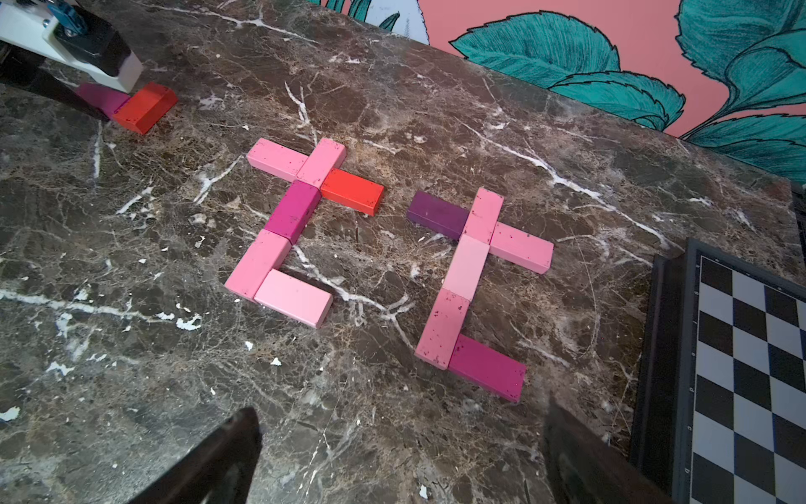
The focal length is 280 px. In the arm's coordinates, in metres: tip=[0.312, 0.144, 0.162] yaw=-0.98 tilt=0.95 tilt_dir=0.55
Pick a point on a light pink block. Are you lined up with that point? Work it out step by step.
Light pink block: at (516, 245)
Where the gripper would land, going straight down: (388, 419)
Error right in the picture ≈ 0.123 m
Error up in the picture ≈ 0.144 m
Picture right, in the arm's axes = (cos(yaw), sin(yaw)) = (cos(-0.98), sin(-0.98)) = (0.557, -0.830)
Picture up, in the arm's axes = (-sin(yaw), cos(yaw)) = (0.830, 0.557)
Move = error right × picture right + error up × picture up = 0.123 × (0.557, -0.830) + 0.144 × (0.830, 0.557) = (0.188, -0.022) m
Goal = tip + move = (0.312, 0.144) + (0.188, -0.022) = (0.500, 0.122) m
Length of the move = √(0.188² + (-0.022)²) = 0.189 m
Lined up (within 0.02 m)? 0.189 ≥ 0.02, so no
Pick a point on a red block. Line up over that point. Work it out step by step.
Red block: at (155, 98)
Where the gripper would land, going straight down: (388, 419)
Error right in the picture ≈ -0.278 m
Error up in the picture ≈ 0.300 m
Picture right, in the arm's axes = (cos(yaw), sin(yaw)) = (cos(-0.98), sin(-0.98)) = (0.557, -0.830)
Picture up, in the arm's axes = (-sin(yaw), cos(yaw)) = (0.830, 0.557)
Move = error right × picture right + error up × picture up = -0.278 × (0.557, -0.830) + 0.300 × (0.830, 0.557) = (0.094, 0.398) m
Goal = tip + move = (0.312, 0.144) + (0.094, 0.398) = (0.406, 0.542) m
Length of the move = √(0.094² + 0.398²) = 0.409 m
Lined up before the move (within 0.02 m)? 0.409 ≥ 0.02, so no
